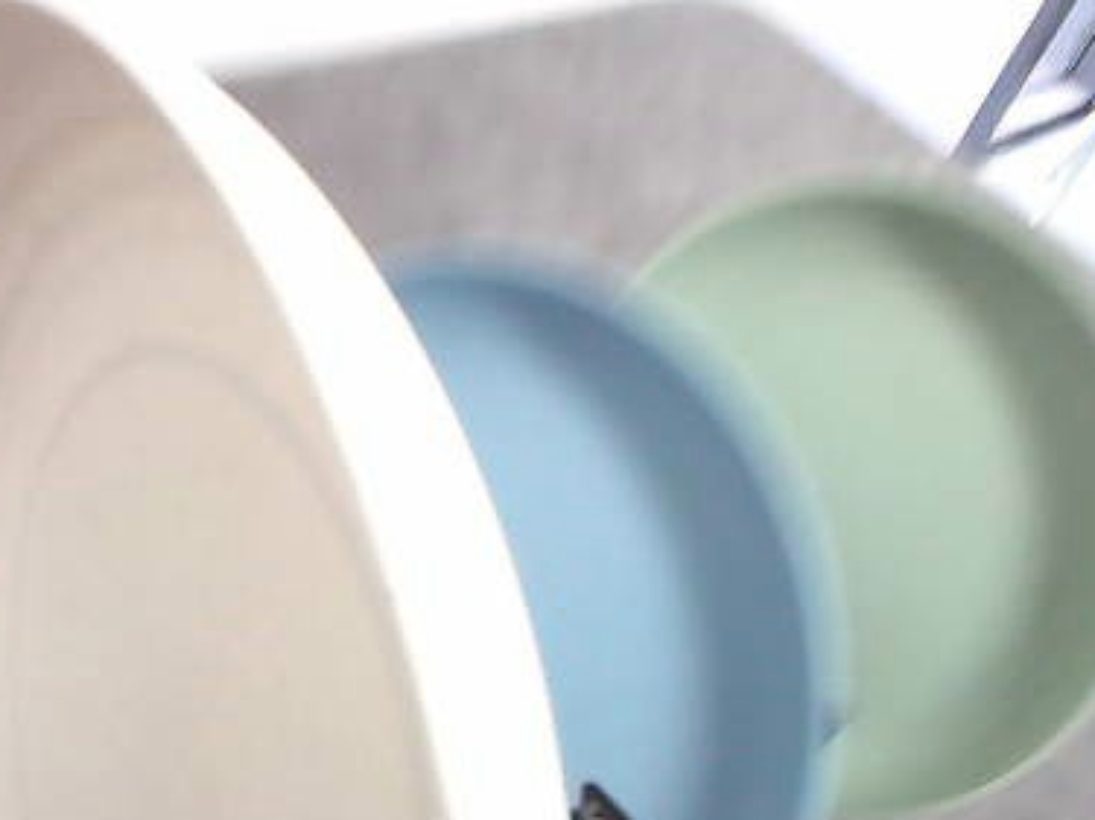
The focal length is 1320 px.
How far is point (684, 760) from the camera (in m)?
0.31
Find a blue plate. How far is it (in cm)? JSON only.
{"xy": [658, 523], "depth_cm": 31.2}
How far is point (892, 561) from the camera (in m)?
0.43
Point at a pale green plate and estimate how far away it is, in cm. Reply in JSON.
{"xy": [932, 363], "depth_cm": 41.6}
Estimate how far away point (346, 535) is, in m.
0.15
